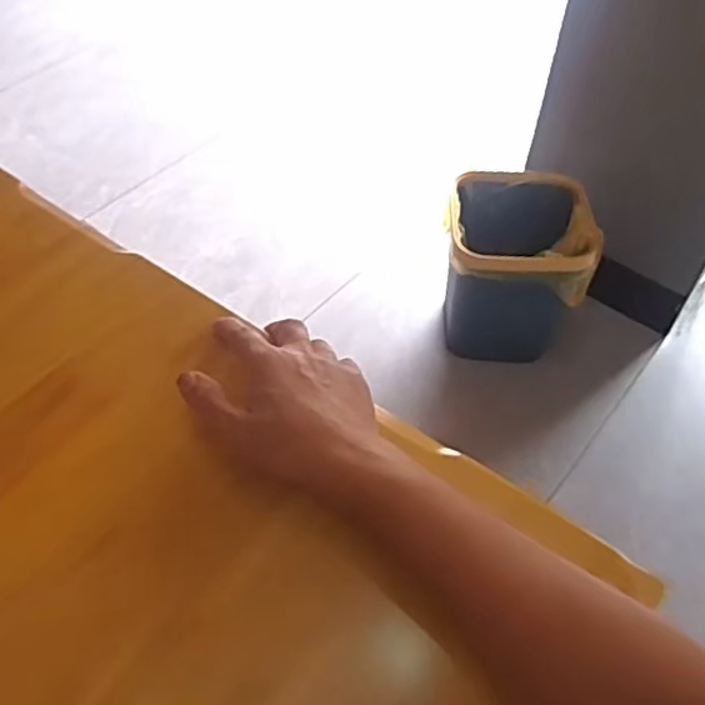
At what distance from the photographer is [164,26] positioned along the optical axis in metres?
2.05

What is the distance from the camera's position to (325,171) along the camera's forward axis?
1744 millimetres

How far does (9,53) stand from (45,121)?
1.017 ft

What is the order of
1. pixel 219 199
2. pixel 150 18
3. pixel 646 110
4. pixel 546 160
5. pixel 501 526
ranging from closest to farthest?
1. pixel 501 526
2. pixel 646 110
3. pixel 546 160
4. pixel 219 199
5. pixel 150 18

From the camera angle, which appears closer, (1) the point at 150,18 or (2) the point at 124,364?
(2) the point at 124,364

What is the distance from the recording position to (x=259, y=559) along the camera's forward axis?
0.40m

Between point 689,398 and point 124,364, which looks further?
point 689,398

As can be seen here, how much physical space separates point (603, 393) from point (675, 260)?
0.909ft

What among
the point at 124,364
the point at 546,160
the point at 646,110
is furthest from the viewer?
the point at 546,160

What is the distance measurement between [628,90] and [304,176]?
775 mm

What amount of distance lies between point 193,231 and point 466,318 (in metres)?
0.65

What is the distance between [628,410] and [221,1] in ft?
5.38

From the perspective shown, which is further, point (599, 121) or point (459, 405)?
point (459, 405)

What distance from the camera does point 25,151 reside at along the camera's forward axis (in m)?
1.83

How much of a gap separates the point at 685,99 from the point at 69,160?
4.618 feet

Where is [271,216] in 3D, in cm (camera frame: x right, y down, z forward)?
(-18.5, -31.2, 166.5)

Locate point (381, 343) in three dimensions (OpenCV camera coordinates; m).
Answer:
(0.059, -0.019, 1.466)

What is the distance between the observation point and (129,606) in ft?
1.27

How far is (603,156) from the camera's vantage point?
1.31 m

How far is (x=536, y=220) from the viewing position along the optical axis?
125.2 centimetres

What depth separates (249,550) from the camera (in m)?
0.40

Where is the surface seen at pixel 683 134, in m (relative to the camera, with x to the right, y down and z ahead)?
(0.551, -0.363, 1.207)

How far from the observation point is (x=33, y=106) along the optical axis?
1908 mm
